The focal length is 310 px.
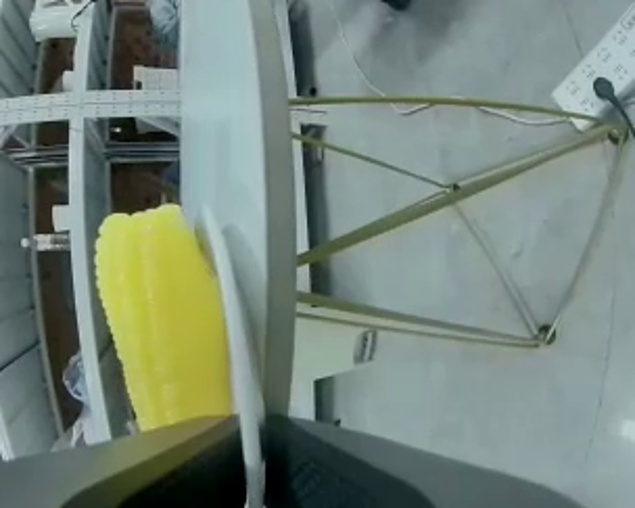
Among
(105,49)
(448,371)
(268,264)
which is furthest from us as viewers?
(105,49)

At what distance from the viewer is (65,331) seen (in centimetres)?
131.8

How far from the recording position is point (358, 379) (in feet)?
3.88

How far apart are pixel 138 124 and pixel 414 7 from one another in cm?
132.2

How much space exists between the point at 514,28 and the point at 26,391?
6.727 ft

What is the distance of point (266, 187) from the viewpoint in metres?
0.08

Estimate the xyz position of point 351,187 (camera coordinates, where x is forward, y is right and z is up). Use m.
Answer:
(1.154, 0.128, 0.243)

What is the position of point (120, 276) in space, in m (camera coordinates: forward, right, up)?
(0.110, -0.078, -0.009)

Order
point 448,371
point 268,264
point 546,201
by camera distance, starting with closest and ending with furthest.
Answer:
point 268,264 → point 546,201 → point 448,371

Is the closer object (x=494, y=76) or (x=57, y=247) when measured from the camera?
(x=494, y=76)

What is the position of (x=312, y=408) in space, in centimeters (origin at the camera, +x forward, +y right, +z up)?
(122.7, -0.7, -63.6)

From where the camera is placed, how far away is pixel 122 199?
4.829ft

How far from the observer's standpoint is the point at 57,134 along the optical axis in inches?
49.91

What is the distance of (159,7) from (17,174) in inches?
40.45

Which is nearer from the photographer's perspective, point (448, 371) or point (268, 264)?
point (268, 264)

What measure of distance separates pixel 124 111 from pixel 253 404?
47.74 inches

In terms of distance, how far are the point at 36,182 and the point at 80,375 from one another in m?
1.10

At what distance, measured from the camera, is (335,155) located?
4.031 feet

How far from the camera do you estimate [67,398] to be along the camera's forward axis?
1.30m

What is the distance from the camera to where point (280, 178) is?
8.6 centimetres

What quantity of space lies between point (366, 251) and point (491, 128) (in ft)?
1.85

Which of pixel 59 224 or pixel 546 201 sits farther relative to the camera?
pixel 59 224

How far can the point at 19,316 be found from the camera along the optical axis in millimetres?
1027
